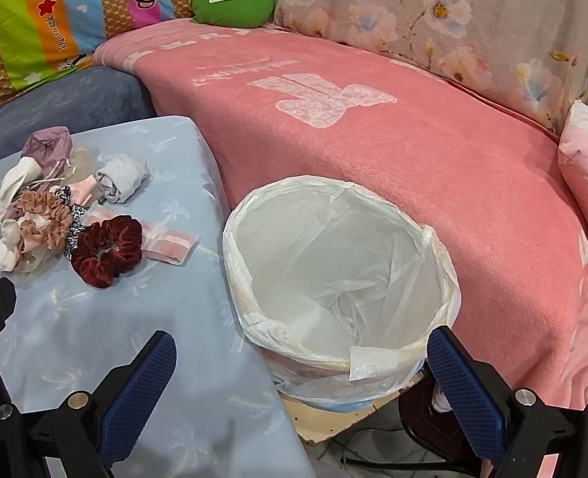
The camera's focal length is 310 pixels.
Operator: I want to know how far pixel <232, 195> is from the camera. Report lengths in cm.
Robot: Around 58.1 centimeters.
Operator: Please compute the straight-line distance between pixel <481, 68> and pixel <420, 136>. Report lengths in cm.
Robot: Around 50.2 centimeters.
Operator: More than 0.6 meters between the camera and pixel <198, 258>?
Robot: No.
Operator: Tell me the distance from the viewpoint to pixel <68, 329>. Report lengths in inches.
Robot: Around 9.0 inches.
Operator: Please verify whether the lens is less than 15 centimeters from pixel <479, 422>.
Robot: Yes.
